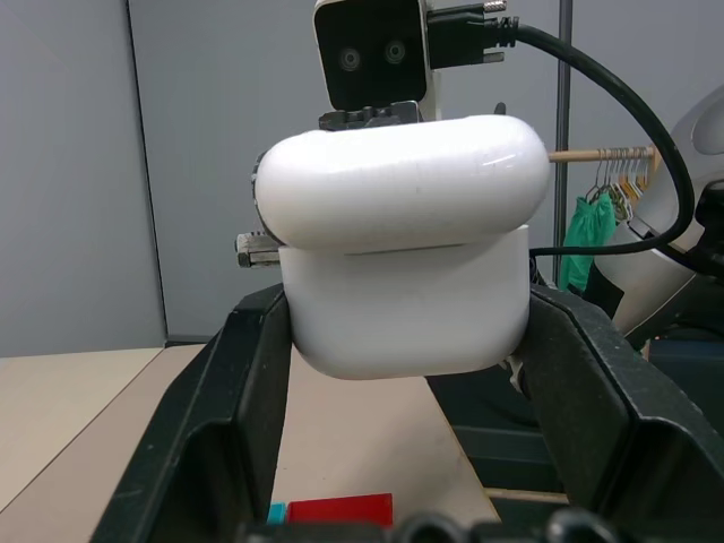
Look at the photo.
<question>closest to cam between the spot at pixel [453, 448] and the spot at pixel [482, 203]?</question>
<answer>spot at pixel [482, 203]</answer>
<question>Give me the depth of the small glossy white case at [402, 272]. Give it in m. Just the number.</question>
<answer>0.085</answer>
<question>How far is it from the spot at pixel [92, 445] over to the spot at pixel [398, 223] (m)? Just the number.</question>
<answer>0.515</answer>
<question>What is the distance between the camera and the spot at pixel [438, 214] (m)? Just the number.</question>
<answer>0.071</answer>
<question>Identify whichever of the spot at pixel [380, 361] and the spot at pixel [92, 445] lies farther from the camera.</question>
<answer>spot at pixel [92, 445]</answer>
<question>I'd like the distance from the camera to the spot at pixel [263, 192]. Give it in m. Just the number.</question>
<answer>0.075</answer>
